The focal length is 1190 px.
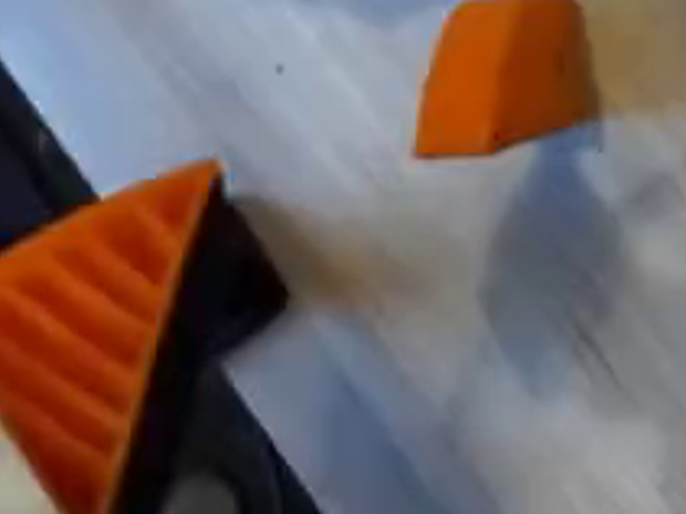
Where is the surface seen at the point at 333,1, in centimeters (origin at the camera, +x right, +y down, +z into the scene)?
(-0.3, -8.1, 37.5)

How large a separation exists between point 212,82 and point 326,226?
6.2 centimetres

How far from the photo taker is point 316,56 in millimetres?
381

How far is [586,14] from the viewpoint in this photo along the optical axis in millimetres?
340

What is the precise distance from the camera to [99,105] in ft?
1.380

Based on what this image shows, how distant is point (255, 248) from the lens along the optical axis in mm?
401

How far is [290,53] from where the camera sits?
385 millimetres

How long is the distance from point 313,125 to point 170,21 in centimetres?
6.2

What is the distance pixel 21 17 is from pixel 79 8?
0.082ft

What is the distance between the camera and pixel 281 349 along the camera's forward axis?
40.7cm

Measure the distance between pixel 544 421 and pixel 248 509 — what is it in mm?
1131

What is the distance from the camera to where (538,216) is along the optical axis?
1.177 feet

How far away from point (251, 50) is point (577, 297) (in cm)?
13.3

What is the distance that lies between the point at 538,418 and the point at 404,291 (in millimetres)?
58

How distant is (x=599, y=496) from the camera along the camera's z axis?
0.367 meters

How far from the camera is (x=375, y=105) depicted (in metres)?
0.375

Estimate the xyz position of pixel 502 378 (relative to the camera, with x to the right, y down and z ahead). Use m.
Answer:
(0.050, 0.038, 0.374)

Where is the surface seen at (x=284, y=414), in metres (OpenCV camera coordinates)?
(-0.019, 0.052, 0.412)
